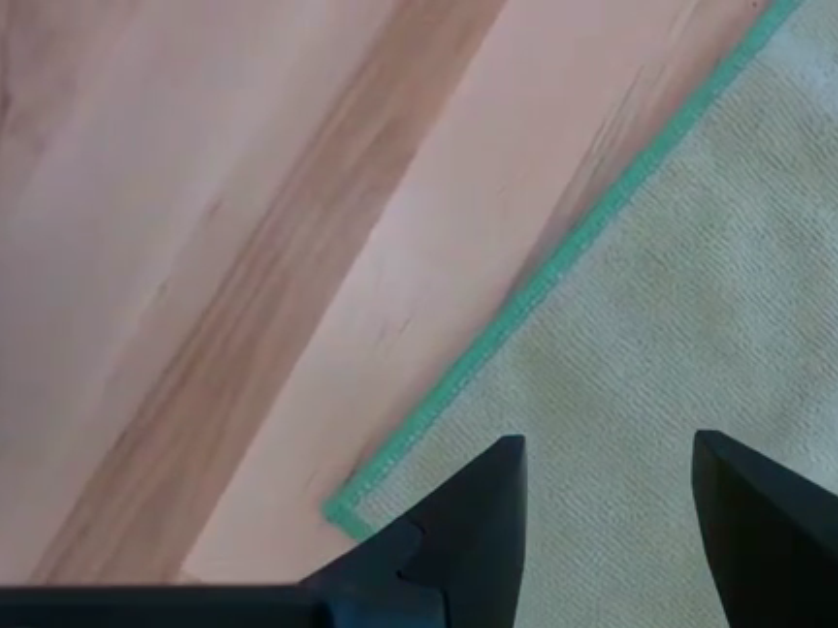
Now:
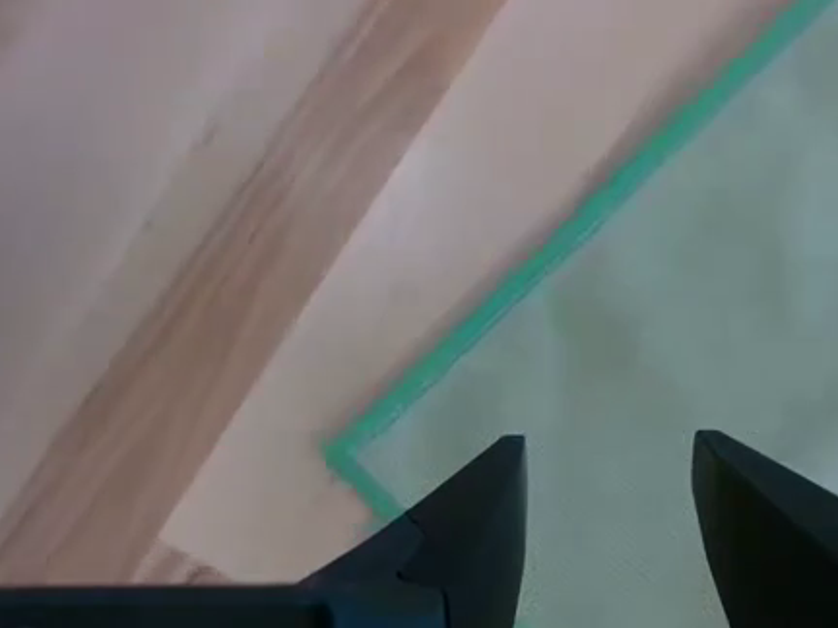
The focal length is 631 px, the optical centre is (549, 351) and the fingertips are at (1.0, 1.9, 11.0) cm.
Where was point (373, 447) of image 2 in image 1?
[368, 500]
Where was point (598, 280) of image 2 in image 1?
[564, 325]
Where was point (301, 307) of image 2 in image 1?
[296, 360]
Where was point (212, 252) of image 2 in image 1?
[217, 312]
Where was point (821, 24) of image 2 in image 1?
[742, 80]
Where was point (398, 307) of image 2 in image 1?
[383, 359]
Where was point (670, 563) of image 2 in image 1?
[647, 580]
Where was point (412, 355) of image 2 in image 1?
[398, 408]
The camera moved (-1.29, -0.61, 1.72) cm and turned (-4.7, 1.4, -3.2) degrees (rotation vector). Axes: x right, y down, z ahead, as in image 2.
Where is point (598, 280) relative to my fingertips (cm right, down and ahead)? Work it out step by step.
In image 1: (564, 325)
Lens distortion: small
Corrected for the turn = (564, 325) rotated by (4.7, -1.4, 3.2) degrees = (552, 273)
Parallax in x = 552 − 598 = -46 px
Pixels from centre = 552 − 549 = 3 px
Depth = (focal length × move right − pixels from centre × move ahead) ÷ parallax = (631 × (-1.29) − 3 × 1.72) ÷ (-46) = (-813.99 − 5.16) ÷ (-46) = -819.15 ÷ (-46) = 17.8 cm
Right of the camera = (x − centre x) × depth ÷ focal length = (598 − 549) × 17.8 ÷ 631 = 1.4 cm
Down from the camera = (y − centre y) × depth ÷ focal length = (280 − 351) × 17.8 ÷ 631 = -2.0 cm
From the fingertips = (right, down, depth) − fingertips = (1.4, -2.0, 17.8) − (1.0, 1.9, 11.0) = (0.4, -3.9, 6.8) cm
If I closed now, would that point be between the fingertips? no
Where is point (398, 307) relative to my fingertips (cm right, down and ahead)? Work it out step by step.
In image 1: (383, 359)
Lens distortion: small
Corrected for the turn = (383, 359) rotated by (4.7, -1.4, 3.2) degrees = (367, 297)
Parallax in x = 367 − 398 = -31 px
Pixels from centre = 367 − 549 = -182 px
Depth = (focal length × move right − pixels from centre × move ahead) ÷ parallax = (631 × (-1.29) − (-182) × 1.72) ÷ (-31) = (-813.99 − (-313.04)) ÷ (-31) = -500.95 ÷ (-31) = 16.2 cm
Right of the camera = (x − centre x) × depth ÷ focal length = (398 − 549) × 16.2 ÷ 631 = -3.9 cm
Down from the camera = (y − centre y) × depth ÷ focal length = (307 − 351) × 16.2 ÷ 631 = -1.1 cm
From the fingertips = (right, down, depth) − fingertips = (-3.9, -1.1, 16.2) − (1.0, 1.9, 11.0) = (-4.9, -3.0, 5.2) cm
If I closed now, would that point be between the fingertips? no
